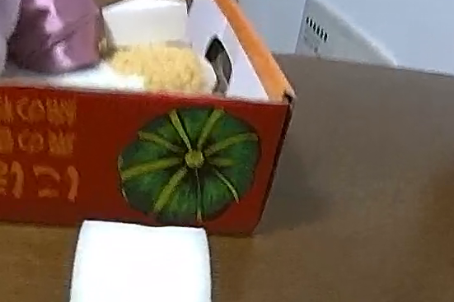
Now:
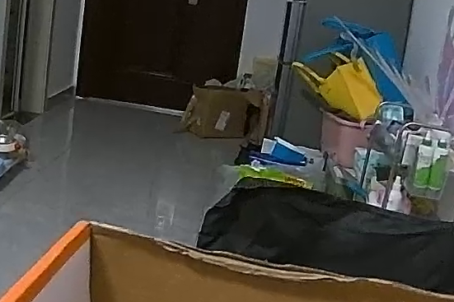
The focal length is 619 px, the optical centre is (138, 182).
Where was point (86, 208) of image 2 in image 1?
out of view
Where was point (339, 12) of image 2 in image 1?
out of view
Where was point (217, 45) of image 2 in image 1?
out of view
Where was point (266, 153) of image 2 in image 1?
out of view
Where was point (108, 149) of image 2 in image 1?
out of view
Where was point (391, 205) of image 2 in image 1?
out of view
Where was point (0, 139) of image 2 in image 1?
out of view
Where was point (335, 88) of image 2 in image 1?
out of view
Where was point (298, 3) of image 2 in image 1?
out of view
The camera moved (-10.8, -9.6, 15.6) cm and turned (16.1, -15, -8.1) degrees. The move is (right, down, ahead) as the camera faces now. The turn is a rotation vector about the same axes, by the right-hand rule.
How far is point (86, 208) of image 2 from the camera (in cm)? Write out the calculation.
Same point in image 1: out of view, so can't triangulate
Estimated depth ≈ 260.4 cm
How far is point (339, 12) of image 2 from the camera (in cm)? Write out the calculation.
Same point in image 1: out of view, so can't triangulate
Estimated depth ≈ 256.0 cm
